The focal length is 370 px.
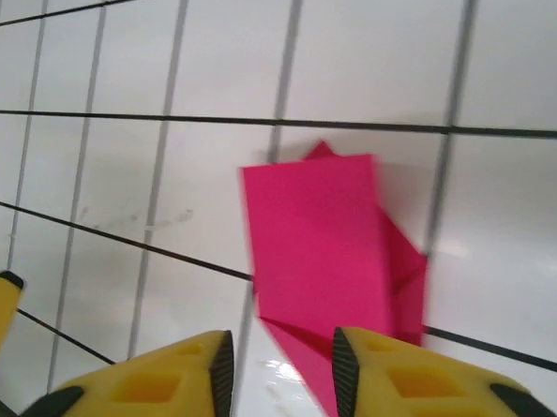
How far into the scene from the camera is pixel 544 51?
0.17 metres

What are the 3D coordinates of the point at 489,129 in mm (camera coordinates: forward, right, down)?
(176, 101, -38)

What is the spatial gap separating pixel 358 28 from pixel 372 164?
0.321ft

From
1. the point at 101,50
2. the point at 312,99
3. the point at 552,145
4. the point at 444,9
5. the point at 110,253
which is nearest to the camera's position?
the point at 552,145

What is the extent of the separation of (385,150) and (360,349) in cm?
14.3

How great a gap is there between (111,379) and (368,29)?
209 millimetres

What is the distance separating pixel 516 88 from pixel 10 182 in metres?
0.46

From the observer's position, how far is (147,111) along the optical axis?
292 mm

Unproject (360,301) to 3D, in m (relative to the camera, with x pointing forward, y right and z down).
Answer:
(0.178, 0.039, 0.045)

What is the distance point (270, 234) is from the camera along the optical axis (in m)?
0.21

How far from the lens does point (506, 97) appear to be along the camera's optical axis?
173 mm

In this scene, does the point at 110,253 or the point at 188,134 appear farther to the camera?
the point at 110,253

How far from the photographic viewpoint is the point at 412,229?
19.0 centimetres

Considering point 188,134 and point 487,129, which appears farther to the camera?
point 188,134

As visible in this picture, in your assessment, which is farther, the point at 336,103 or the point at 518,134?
the point at 336,103

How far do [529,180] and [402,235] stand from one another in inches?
2.41

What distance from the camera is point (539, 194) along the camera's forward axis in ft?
0.54

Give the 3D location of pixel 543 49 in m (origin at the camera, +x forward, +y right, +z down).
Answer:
(0.167, 0.119, -0.072)

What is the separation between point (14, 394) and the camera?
367 millimetres

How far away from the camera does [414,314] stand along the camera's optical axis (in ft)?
0.60

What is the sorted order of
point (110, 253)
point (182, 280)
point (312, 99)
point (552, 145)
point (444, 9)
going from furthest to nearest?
point (110, 253) > point (182, 280) > point (312, 99) > point (444, 9) > point (552, 145)

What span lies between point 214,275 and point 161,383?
0.18m

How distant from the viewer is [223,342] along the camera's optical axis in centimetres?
8.0
